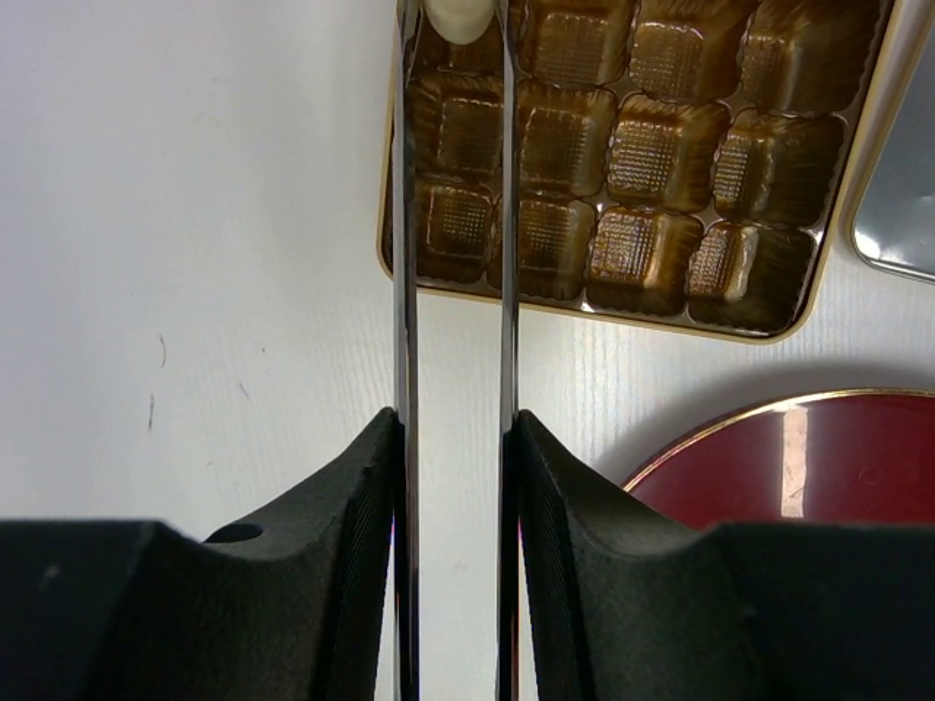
What's the distance from the claw tips to the glossy plate at (x=836, y=456), in inches? Just the number.
9.6

